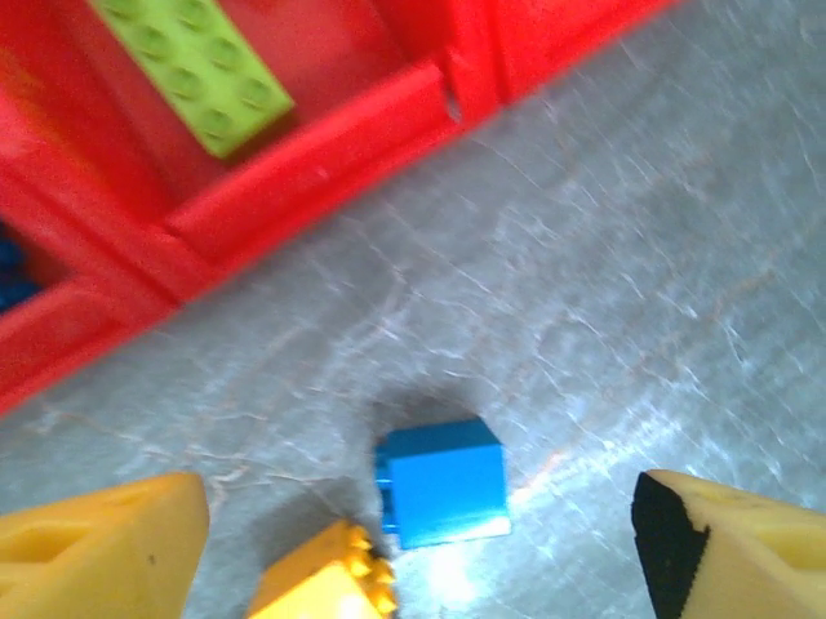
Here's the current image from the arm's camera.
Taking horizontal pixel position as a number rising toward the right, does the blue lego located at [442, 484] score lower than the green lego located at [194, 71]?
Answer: no
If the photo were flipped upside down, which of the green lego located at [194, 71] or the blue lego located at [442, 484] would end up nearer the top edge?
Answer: the blue lego
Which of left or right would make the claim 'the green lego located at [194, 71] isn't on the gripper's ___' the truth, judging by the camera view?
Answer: right
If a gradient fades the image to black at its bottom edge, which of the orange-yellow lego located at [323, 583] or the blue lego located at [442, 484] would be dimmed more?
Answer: the orange-yellow lego
